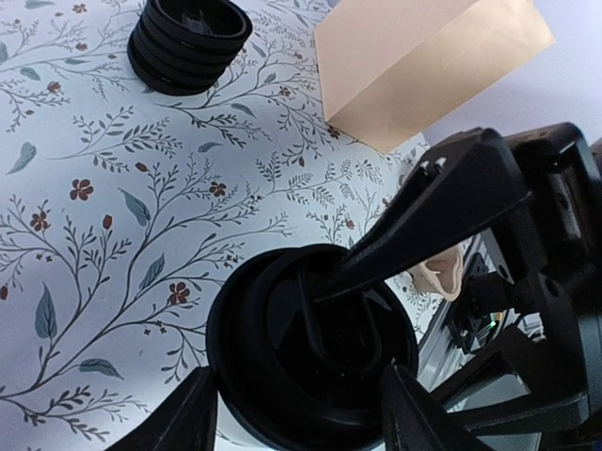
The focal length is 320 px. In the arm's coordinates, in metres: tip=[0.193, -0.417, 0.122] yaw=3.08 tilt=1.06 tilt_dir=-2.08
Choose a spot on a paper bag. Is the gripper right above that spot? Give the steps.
Paper bag: at (402, 61)
Where the gripper would land: (299, 383)
Error right in the picture ≈ 0.127 m
Error up in the picture ≈ 0.271 m
Picture right, in the arm's axes = (cos(yaw), sin(yaw)) = (cos(3.08), sin(3.08)) = (-0.998, 0.062)
Picture up, in the arm's axes = (-sin(yaw), cos(yaw)) = (-0.062, -0.998)
Move = error right × picture right + error up × picture up = 0.127 × (-0.998, 0.062) + 0.271 × (-0.062, -0.998) = (-0.144, -0.263) m
Target = tip + move = (0.193, -0.417) + (-0.144, -0.263) = (0.049, -0.680) m
Distance to move = √((-0.144)² + (-0.263)²) = 0.300 m
Lined up (within 0.02 m)? 0.300 ≥ 0.02, so no
